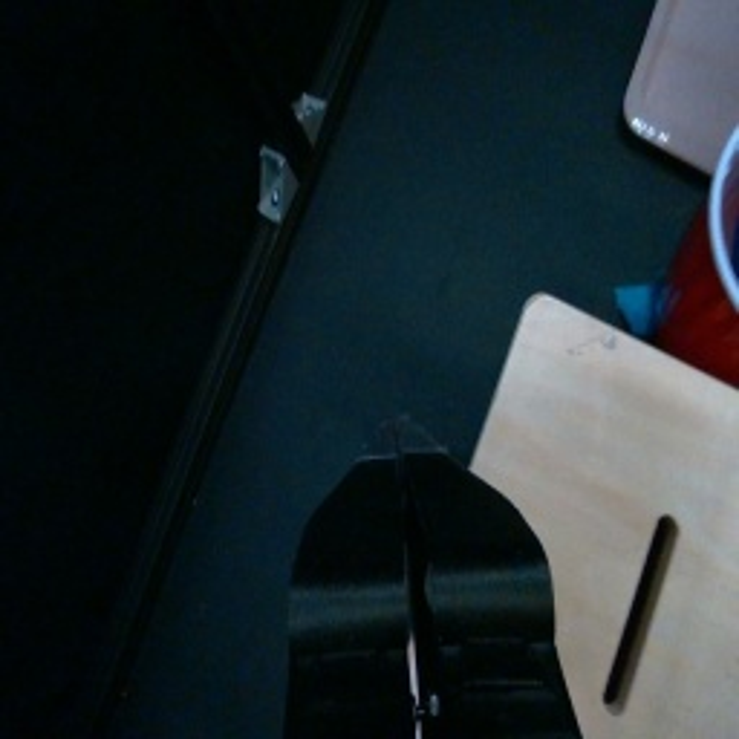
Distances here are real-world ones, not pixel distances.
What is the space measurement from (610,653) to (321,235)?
10.46 inches

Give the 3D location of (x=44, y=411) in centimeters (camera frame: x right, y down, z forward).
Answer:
(-17.6, 1.6, 24.2)

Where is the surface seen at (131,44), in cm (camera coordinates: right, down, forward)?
(-11.7, -12.1, 21.9)

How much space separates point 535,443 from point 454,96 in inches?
8.95

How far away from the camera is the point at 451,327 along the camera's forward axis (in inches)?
12.52

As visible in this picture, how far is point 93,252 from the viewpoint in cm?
23.8

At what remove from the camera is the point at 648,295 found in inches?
11.37

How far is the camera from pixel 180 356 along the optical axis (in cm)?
31.8

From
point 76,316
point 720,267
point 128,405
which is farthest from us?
point 128,405

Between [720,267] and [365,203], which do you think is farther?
[365,203]

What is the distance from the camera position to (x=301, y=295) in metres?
0.340

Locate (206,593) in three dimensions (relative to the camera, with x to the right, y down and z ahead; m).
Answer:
(-0.121, 0.121, 0.330)

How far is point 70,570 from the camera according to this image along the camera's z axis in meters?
0.292

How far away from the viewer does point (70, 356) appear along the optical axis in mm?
245

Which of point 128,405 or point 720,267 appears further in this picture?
point 128,405

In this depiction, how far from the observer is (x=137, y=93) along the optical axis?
23.1 centimetres

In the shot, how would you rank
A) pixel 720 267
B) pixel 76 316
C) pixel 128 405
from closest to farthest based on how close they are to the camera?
pixel 720 267 < pixel 76 316 < pixel 128 405

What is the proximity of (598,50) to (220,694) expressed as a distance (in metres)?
0.437

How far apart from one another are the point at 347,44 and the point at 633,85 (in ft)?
0.670

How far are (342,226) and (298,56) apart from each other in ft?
0.308

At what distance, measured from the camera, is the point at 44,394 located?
0.239m

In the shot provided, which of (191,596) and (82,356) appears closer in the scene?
(82,356)

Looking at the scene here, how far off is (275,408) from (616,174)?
10.60 inches
